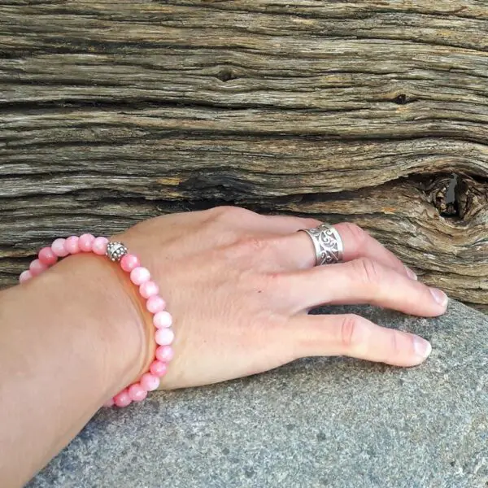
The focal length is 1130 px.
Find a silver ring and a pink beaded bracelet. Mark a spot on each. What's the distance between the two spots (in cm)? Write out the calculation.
Silver ring: pixel (326, 244), depth ≈ 53.1 cm
Pink beaded bracelet: pixel (144, 290), depth ≈ 48.0 cm
Offset across the image ≈ 8.4 cm
Depth offset = 53.1 - 48.0 = 5.1 cm
Straight-line distance = √(offset across the image² + depth offset²) = √(8.4² + 5.1²) = 9.8 cm
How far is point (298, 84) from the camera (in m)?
0.556
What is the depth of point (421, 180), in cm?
59.0
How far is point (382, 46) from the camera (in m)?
0.549
